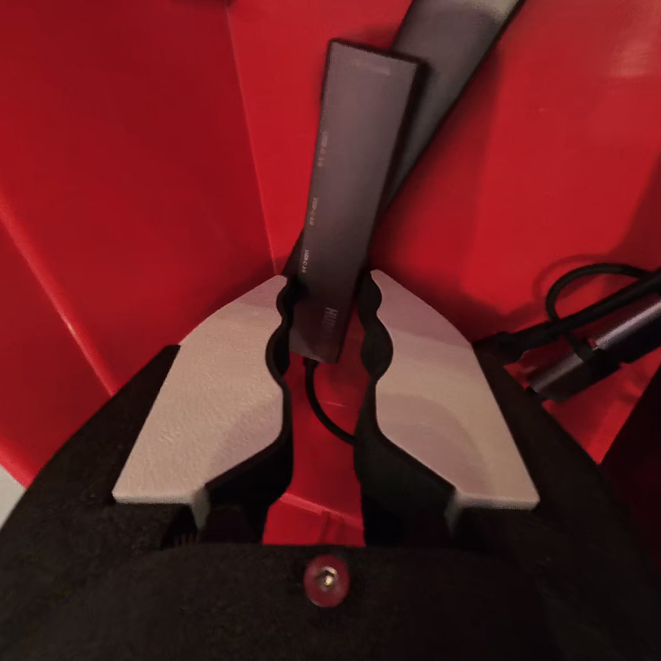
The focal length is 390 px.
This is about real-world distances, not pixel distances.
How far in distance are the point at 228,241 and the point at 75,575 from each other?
3.91 inches

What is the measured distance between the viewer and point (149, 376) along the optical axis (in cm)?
8.6

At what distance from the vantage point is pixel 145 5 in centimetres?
8.2

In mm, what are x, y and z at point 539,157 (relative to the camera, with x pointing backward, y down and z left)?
(-99, -46, -55)

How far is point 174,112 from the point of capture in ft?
0.320

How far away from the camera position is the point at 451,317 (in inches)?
5.63

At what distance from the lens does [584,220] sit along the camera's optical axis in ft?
0.346

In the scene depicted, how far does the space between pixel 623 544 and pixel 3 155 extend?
11.9 cm

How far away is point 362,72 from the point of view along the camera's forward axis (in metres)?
0.084

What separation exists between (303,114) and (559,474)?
0.367 feet

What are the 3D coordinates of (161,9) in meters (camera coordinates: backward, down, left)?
(-0.086, -0.075, 0.039)

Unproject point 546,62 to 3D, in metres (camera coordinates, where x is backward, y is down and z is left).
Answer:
(-0.086, -0.063, -0.050)

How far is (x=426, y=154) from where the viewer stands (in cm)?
10.9

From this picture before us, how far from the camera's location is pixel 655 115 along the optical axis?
8.6 cm

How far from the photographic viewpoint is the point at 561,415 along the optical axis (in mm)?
153

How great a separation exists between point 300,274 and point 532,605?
3.92 inches

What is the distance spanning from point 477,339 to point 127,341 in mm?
116
